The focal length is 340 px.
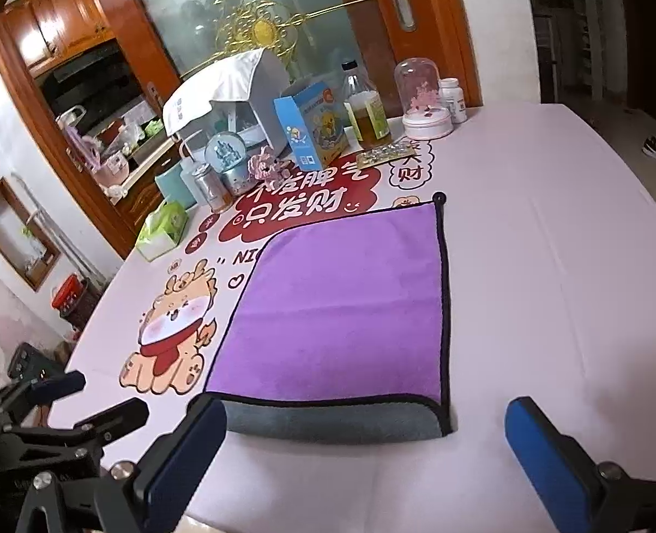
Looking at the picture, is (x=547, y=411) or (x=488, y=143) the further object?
(x=488, y=143)

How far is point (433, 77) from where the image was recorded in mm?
573

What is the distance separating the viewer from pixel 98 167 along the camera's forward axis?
4.546 feet

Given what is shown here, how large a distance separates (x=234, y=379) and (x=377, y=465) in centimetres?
20.4

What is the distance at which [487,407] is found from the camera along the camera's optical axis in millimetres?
256

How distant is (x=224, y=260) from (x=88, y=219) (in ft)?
4.220

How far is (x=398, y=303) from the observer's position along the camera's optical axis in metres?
0.374

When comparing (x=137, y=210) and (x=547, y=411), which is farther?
(x=137, y=210)

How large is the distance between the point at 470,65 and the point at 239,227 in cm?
65.2

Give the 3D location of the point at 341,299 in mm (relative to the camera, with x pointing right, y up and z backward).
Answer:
(16, -41, -411)

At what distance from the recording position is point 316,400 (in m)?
0.322

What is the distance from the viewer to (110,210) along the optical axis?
4.548 ft

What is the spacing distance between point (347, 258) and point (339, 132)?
387 millimetres

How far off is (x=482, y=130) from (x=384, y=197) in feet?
0.976

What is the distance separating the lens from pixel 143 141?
69.59 inches

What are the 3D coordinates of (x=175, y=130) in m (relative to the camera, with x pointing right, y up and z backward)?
(-0.400, 0.359, -0.755)

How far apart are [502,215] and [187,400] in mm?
498

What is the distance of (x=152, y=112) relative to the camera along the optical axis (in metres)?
2.281

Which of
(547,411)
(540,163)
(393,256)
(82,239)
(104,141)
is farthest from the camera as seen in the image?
(104,141)

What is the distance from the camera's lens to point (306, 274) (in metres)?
0.466

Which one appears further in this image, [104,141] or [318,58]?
[104,141]

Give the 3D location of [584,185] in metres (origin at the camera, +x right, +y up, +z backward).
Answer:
(0.395, 0.142, -0.401)

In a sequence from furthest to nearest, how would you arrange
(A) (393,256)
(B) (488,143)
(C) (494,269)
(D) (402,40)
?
(D) (402,40) > (B) (488,143) > (A) (393,256) > (C) (494,269)
